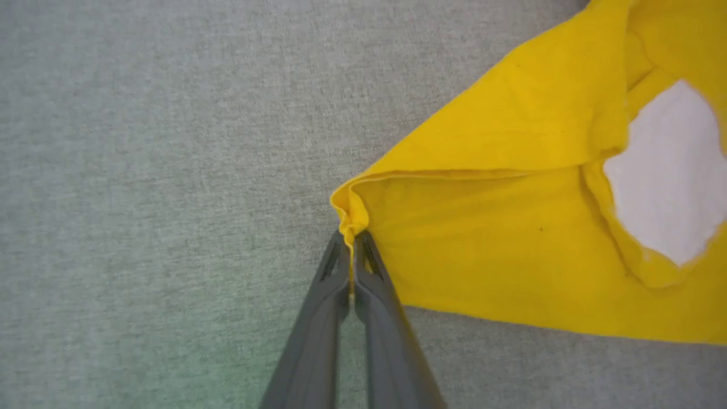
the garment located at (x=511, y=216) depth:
10.2 cm
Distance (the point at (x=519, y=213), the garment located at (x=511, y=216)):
0.4 cm
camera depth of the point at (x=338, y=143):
10.2 cm
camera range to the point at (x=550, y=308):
9.8 cm
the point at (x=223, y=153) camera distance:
9.9 cm
